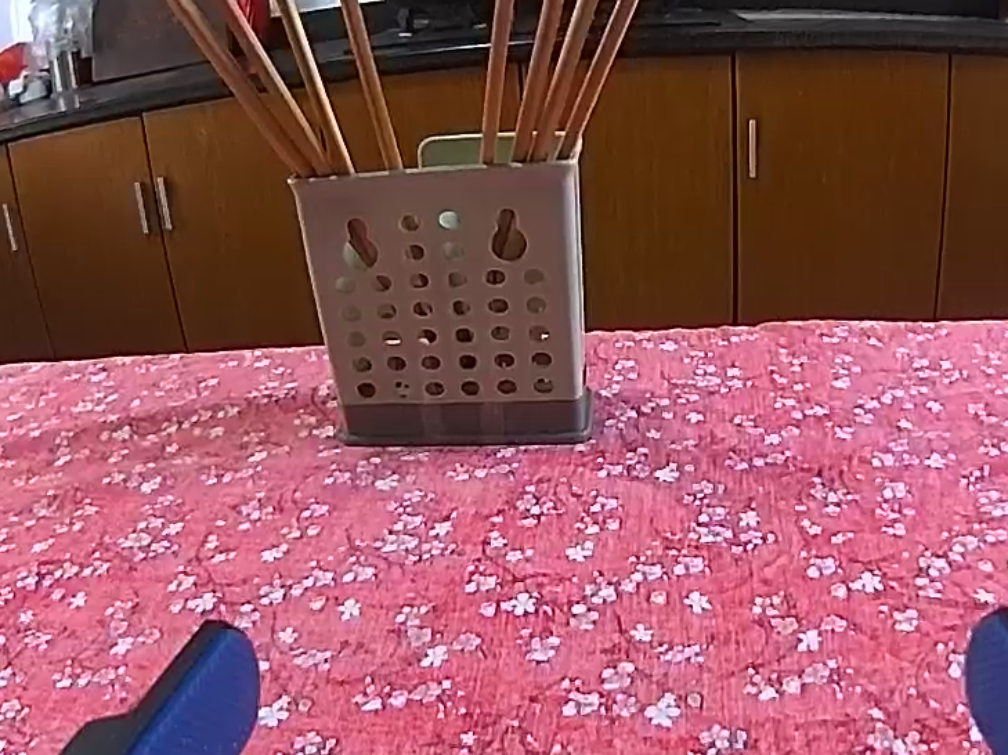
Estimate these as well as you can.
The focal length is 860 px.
the grey perforated utensil holder est. width = 12.9 cm.
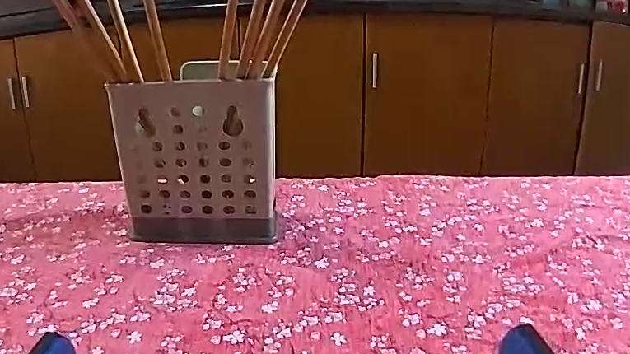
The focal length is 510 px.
the perforated holder near column 196, row 141 est. width = 12.9 cm.
